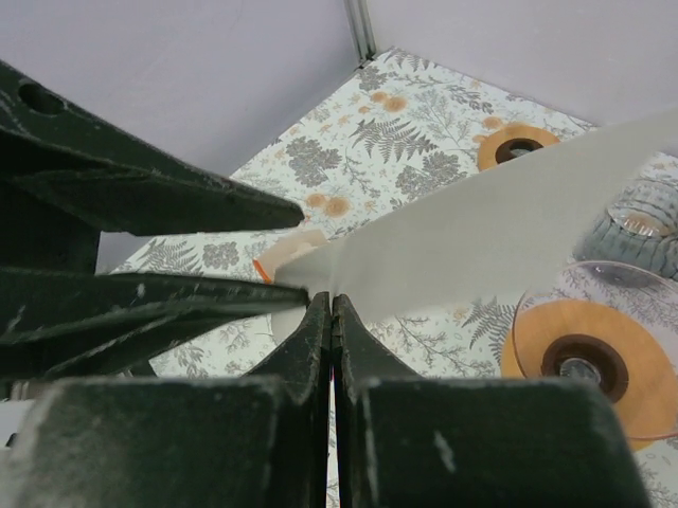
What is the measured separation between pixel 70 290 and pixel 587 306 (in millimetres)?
367

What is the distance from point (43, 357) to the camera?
11.8 centimetres

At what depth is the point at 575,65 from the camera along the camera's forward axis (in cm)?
57.3

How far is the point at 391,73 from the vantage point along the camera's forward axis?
0.788 m

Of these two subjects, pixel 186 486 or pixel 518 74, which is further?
pixel 518 74

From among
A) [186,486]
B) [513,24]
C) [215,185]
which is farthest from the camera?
[513,24]

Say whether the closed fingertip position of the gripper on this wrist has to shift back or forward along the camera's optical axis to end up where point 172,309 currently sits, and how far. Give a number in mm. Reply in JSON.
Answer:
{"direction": "back", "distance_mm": 34}

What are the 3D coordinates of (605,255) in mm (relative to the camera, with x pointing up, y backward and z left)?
(0, -459, -299)

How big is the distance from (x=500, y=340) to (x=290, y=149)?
479 millimetres

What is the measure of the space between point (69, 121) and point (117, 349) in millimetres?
70

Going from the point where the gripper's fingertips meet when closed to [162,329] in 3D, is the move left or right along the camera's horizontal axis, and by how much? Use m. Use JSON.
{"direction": "left", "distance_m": 0.055}

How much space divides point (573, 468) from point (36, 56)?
69.2 cm

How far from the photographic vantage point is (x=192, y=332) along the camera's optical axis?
0.459ft

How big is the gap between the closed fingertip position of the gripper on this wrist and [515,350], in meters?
0.244

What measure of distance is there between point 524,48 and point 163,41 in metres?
0.540

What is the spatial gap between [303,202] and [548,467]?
65.4cm

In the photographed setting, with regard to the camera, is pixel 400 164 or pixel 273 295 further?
pixel 400 164

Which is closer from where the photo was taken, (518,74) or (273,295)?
(273,295)

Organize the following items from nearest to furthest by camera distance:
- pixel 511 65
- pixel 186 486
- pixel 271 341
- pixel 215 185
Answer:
pixel 186 486 → pixel 215 185 → pixel 271 341 → pixel 511 65

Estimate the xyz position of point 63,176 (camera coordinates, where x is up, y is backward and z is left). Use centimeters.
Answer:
(2.2, -11.2, 7.5)

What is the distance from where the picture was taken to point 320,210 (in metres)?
0.655

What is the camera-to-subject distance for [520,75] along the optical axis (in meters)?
0.653

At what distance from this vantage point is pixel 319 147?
731 mm

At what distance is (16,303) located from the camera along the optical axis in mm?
89

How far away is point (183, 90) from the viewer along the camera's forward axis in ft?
2.214

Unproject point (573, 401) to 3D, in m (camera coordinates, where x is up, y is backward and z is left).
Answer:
(-0.012, -0.033, -0.019)

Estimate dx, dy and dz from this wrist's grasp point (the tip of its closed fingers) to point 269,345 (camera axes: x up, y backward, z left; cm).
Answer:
(-10.3, -40.6, 8.8)
